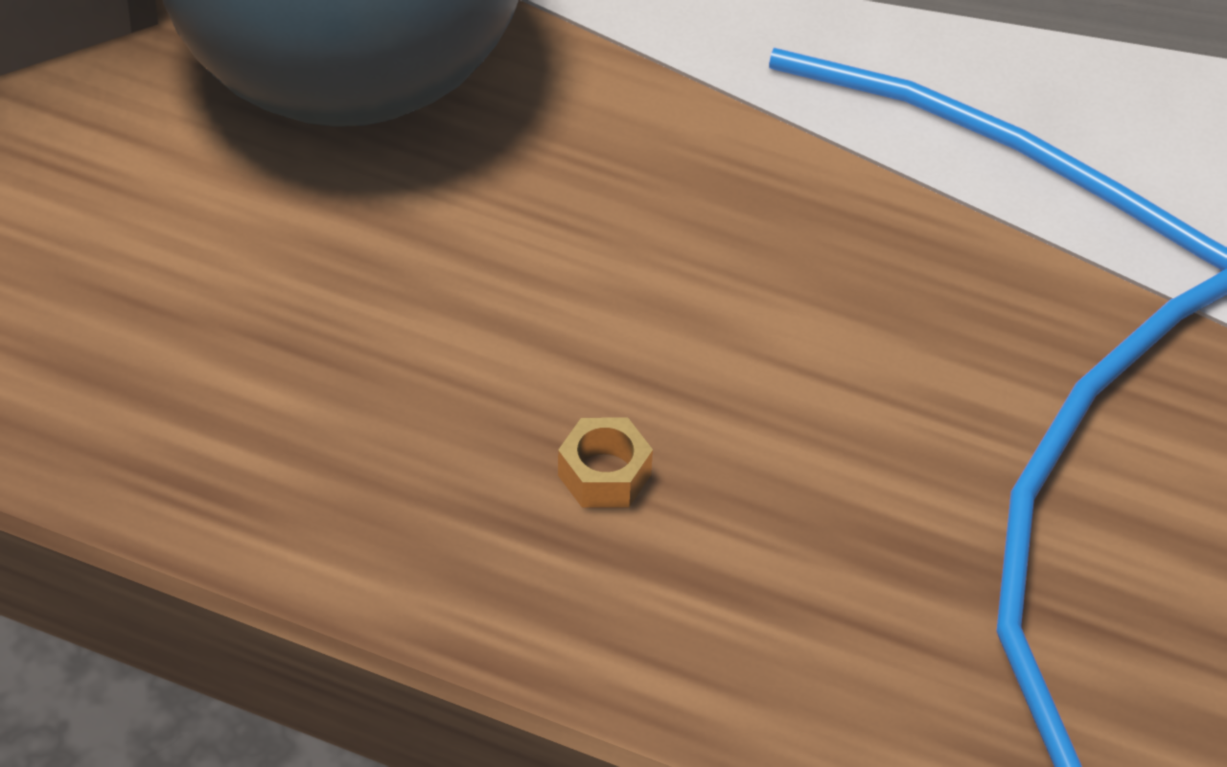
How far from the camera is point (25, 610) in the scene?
0.506 meters

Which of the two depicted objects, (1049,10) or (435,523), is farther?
(1049,10)

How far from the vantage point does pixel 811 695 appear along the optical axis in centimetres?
47.3

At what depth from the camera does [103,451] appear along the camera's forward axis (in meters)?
0.499

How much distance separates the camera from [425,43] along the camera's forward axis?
1.674 ft

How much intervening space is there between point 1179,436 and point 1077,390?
18 millimetres

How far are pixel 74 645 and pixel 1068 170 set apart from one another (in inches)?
34.23

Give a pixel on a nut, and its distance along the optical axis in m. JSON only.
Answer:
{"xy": [605, 442], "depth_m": 0.499}

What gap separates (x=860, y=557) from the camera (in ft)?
1.607

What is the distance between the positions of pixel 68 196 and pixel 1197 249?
190 mm

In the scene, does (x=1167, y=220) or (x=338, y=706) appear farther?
(x=1167, y=220)

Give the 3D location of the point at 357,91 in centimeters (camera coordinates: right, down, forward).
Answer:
(-4.2, -4.8, 51.4)

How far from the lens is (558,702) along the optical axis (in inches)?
18.54

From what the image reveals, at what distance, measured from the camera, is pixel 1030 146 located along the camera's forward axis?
54.1 centimetres

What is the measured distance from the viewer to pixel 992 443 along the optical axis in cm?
50.5

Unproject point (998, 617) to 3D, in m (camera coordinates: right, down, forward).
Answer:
(0.058, 0.036, 0.479)

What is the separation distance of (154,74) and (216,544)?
10.4 centimetres

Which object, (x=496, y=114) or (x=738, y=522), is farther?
(x=496, y=114)
